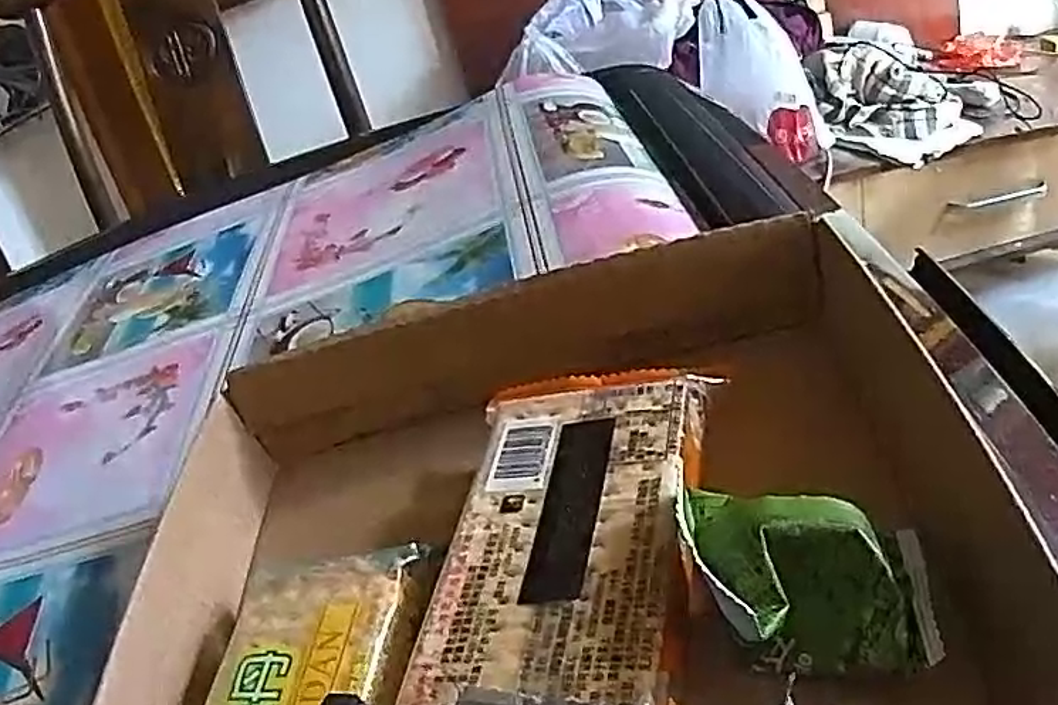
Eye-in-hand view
Direction check: does moving the brown cardboard box at (354, 443) to the green packet at (818, 596) mean going left or right in the image?
(A) right
(B) left
(A) right
If the brown cardboard box at (354, 443) is the reference, is the green packet at (818, 596) farther from the camera or closer?
(A) closer
(B) farther
(A) closer
With the gripper fingers opening to 2 centimetres, is the green packet at (818, 596) too wide to fit between them?
(A) Yes
(B) No
(A) Yes
